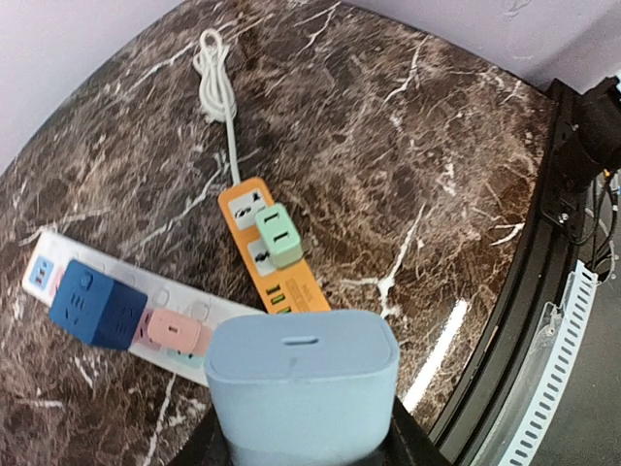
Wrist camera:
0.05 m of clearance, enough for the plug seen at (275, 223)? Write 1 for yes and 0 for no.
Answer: 1
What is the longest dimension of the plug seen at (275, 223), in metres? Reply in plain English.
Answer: From one end to the other, the plug seen at (275, 223) is roughly 0.050 m.
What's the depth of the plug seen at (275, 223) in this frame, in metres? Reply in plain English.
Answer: From where the picture was taken, the plug seen at (275, 223) is about 0.259 m away.
